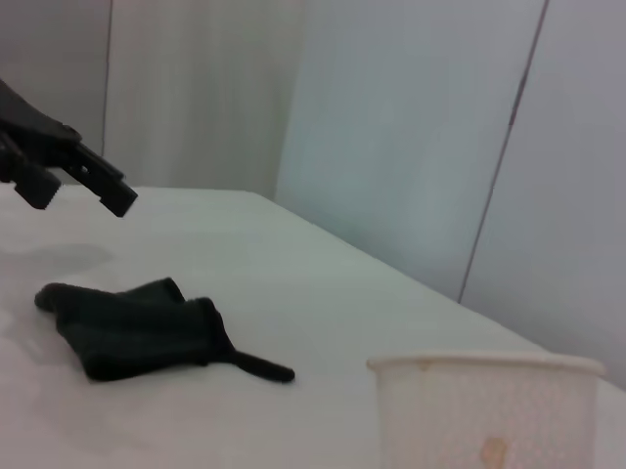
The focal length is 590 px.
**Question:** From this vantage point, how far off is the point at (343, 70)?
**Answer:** about 78.4 centimetres

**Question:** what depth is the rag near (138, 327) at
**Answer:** about 38.0 centimetres

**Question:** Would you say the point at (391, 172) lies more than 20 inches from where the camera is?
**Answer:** yes

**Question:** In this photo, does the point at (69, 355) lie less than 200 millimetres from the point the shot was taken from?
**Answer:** no

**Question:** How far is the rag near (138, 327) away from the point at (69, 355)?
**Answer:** about 4.2 centimetres

